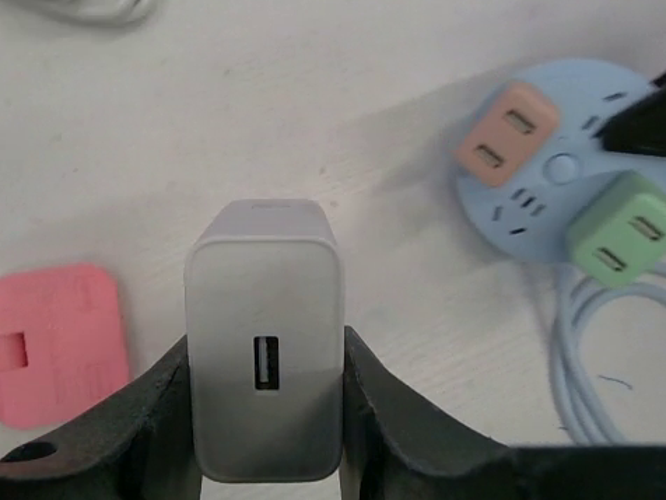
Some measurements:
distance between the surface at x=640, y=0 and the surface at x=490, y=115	9.2 inches
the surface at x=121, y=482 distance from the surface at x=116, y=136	8.8 inches
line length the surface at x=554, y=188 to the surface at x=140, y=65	8.3 inches
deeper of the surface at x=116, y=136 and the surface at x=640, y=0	the surface at x=640, y=0
